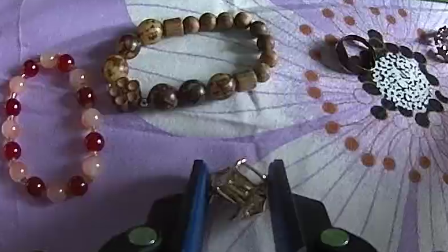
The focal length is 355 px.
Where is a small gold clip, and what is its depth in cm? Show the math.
Position in the image: (239, 190)
Edge pixels: (228, 166), (254, 215)
Size in pixels = √((254 - 228)² + (215 - 166)²) = 55 px
True size ≈ 2.1 cm
Distance from the camera = focal length × true size / size in pixels = 355 × 2.1 / 55 = 13.6 cm
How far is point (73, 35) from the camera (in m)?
0.15
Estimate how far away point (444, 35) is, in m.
0.18
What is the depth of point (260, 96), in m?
0.15
